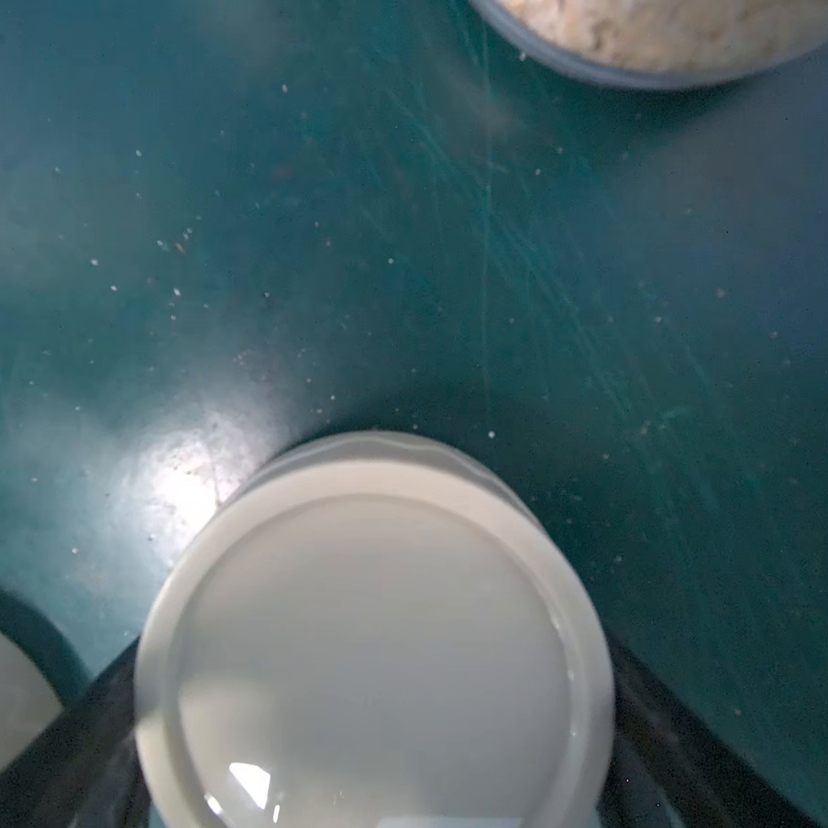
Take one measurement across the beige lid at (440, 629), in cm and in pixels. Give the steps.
Physical span ~ 7.1 cm
Edges: (145, 629), (602, 629)
Span in pixels = 602 - 145 = 457 px
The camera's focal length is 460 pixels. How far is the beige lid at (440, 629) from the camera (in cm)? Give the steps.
Distance from the camera = focal length * physical span / span in pixels = 460 * 7.1 / 457 = 7.1 cm
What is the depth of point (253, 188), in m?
0.093
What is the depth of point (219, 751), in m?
0.073
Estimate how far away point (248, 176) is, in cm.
9.3
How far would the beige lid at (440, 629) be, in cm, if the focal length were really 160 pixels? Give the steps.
Distance from the camera = focal length * physical span / span in pixels = 160 * 7.1 / 457 = 2.5 cm
